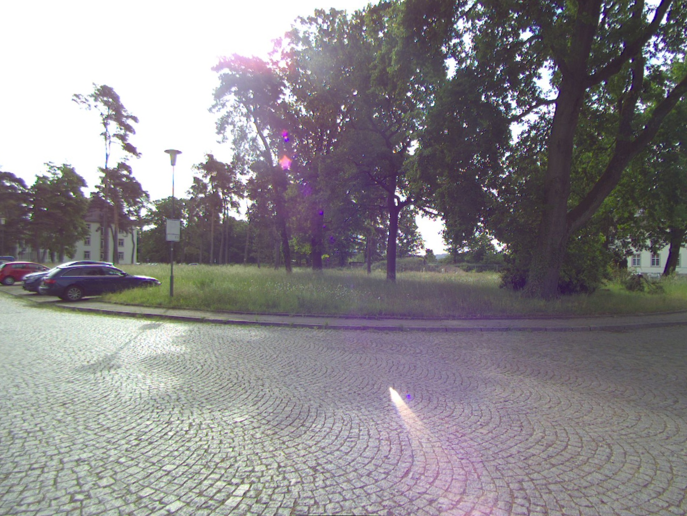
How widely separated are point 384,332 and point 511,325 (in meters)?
3.78

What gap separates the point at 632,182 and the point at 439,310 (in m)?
14.0

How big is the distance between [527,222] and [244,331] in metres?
15.0

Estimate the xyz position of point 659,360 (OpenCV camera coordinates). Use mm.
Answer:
(5238, 1628, 7012)

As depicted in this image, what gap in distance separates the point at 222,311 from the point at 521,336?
27.8ft

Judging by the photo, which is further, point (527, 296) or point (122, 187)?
point (122, 187)

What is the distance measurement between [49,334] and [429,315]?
9285mm

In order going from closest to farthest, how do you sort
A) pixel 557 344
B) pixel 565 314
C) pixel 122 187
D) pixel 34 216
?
pixel 557 344, pixel 565 314, pixel 34 216, pixel 122 187

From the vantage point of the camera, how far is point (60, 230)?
76092 millimetres

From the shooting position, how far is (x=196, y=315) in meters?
12.3

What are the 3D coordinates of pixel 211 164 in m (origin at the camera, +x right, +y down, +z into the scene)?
(-22.71, -15.38, 72.68)

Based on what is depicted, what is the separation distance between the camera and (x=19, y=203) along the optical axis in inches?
2394

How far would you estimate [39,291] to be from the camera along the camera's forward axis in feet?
66.1

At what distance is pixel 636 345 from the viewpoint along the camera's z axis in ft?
27.5

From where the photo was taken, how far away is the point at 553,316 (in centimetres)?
1292

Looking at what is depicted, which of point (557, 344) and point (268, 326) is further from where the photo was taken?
point (268, 326)

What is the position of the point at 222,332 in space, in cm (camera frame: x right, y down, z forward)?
(-267, 157, 934)

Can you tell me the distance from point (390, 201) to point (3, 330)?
22812 mm

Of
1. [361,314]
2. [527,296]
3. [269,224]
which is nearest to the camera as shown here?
[361,314]

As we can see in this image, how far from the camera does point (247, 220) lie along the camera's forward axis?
38.8 metres

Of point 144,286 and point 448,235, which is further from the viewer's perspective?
point 144,286

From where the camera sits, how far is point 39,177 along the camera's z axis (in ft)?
233

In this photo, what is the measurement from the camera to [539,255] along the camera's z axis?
17.1 meters
